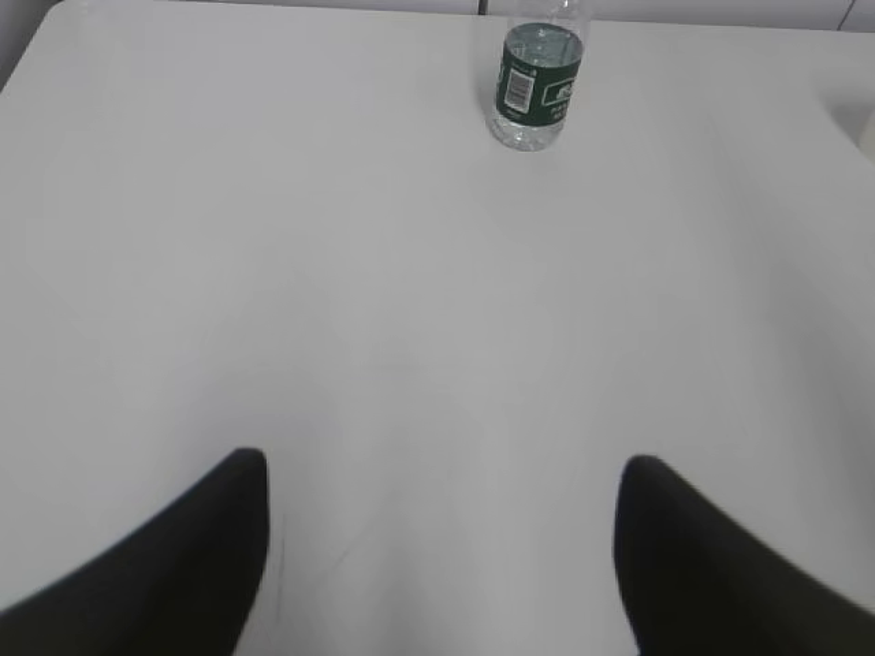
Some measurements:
Compute the distance along the gripper's forward axis from the finger tips to the label. Give it in mm. A rough figure will do. Write numbers in words.
Answer: four hundred thirty-two millimetres
Where's the label relative to the claw, left or right?
Answer: right
vertical distance from gripper axis to the label (gripper frame) in mm? A rough figure will do. Write numbers in words.
Answer: thirty-nine millimetres up
What's the horizontal offset of the bottle located at <544, 40> from the tool tip in this view in mm? A rough figure will do. Write numbers in words.
Answer: seventy-one millimetres to the right
Please estimate how far the bottle located at <544, 40> lies ahead of the gripper tips along its pointing axis. Give it in mm. A rough figure will do. Write numbers in words.
Answer: four hundred seventeen millimetres
